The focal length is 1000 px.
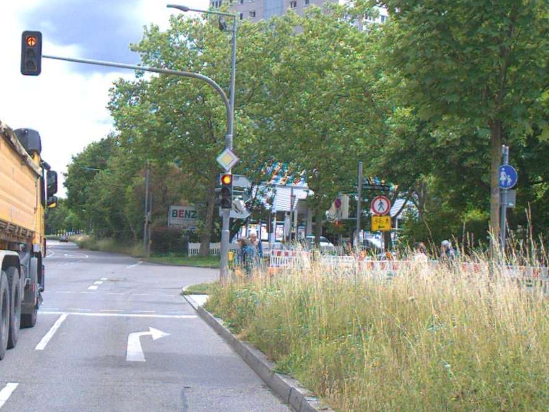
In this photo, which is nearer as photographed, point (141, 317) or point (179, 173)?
point (141, 317)

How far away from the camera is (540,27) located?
12503 mm

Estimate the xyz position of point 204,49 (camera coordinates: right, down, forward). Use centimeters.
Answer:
(-430, -915, 6136)

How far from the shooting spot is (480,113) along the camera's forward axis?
12387 mm

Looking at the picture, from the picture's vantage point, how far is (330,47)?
65.4 meters

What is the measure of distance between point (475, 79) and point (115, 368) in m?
5.34

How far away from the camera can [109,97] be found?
60.5 meters

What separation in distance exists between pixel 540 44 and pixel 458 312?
4.96 metres

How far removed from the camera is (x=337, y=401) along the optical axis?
8.56 metres

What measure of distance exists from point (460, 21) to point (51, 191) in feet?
26.1

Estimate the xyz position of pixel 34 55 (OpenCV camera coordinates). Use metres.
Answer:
(-5.86, -3.53, 24.16)

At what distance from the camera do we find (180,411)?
29.4ft

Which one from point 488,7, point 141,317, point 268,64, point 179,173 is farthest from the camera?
point 179,173

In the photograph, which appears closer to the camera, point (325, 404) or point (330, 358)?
point (325, 404)

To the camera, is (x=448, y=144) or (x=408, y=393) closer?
(x=408, y=393)

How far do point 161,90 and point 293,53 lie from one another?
30.5 feet

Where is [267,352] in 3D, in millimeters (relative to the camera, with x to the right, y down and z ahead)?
(-89, 1747, 12554)

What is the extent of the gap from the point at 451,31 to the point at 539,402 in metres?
7.40

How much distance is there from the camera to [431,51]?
39.7 feet

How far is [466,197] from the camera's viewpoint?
1476 inches

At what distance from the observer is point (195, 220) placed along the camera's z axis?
72141 millimetres

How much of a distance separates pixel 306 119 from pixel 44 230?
45960mm

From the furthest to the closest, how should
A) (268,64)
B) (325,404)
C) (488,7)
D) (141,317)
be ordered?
(268,64), (141,317), (488,7), (325,404)
